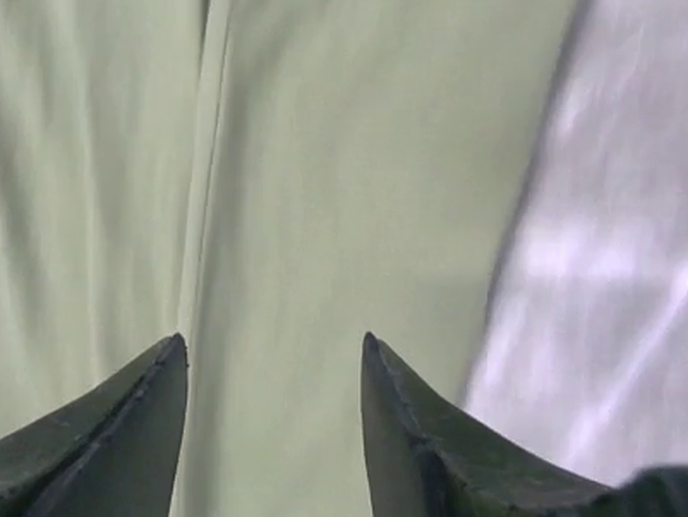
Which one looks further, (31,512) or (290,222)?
(290,222)

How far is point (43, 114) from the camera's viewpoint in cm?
29.2

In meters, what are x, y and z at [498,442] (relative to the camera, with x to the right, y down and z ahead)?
(0.020, 0.024, 0.090)

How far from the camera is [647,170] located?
0.732ft

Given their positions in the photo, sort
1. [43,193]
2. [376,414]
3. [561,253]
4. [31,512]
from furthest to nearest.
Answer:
[43,193]
[561,253]
[376,414]
[31,512]

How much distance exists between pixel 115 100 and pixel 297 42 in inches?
3.36

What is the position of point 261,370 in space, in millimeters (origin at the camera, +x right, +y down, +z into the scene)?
(-35, 47, 284)

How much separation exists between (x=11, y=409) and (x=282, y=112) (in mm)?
218

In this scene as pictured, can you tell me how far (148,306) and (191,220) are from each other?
0.154 feet

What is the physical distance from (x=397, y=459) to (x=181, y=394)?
6.0 cm

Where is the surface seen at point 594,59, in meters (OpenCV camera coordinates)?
(0.079, -0.063, 0.221)

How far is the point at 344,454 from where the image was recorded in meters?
0.28

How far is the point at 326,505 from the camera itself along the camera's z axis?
0.947 feet

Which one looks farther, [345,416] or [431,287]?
[345,416]

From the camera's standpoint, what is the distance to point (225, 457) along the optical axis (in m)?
0.30

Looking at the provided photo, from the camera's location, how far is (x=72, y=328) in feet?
1.03

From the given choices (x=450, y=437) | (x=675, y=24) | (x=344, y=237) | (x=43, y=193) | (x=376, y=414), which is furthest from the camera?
(x=43, y=193)

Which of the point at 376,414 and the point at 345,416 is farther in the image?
the point at 345,416

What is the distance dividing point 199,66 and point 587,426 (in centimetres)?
19.9

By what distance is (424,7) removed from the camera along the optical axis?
233 millimetres

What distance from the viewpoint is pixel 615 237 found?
0.23 meters

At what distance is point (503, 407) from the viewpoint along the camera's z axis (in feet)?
0.84

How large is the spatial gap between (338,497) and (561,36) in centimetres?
19.8
